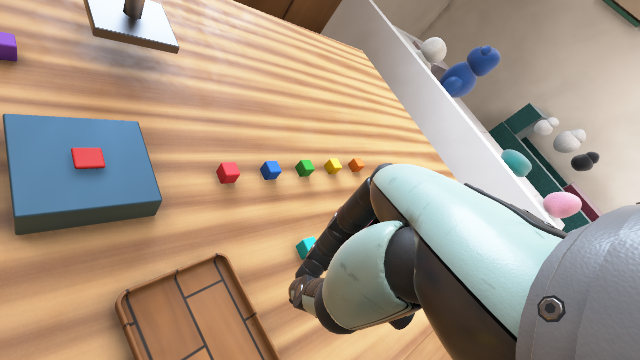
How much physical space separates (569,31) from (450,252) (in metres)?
3.654

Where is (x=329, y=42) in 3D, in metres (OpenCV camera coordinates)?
(0.028, -0.403, 0.890)

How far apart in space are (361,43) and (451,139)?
2.600ft

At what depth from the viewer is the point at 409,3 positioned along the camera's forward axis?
309.7cm

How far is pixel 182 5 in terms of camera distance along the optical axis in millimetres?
553

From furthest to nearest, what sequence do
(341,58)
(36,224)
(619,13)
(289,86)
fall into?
(619,13), (341,58), (289,86), (36,224)

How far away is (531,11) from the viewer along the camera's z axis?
9.402 ft

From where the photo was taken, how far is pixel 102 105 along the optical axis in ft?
1.121

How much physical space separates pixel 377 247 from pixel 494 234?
0.032 m

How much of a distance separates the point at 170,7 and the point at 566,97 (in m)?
3.347

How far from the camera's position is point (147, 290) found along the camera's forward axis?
260mm

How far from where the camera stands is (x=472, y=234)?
0.228 ft

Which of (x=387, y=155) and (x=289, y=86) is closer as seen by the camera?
(x=289, y=86)

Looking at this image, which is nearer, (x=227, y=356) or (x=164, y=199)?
(x=227, y=356)

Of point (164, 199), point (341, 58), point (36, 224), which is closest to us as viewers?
point (36, 224)

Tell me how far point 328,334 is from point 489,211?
31.3 cm

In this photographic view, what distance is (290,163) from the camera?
472 mm

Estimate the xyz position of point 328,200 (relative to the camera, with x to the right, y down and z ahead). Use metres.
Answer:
(0.013, 0.032, 0.474)

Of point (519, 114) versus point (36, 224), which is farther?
point (519, 114)

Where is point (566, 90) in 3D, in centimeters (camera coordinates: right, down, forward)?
(221.5, -80.4, 273.1)

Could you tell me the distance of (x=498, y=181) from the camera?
1346 mm

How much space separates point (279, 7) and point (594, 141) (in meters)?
2.873

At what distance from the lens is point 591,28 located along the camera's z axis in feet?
8.489
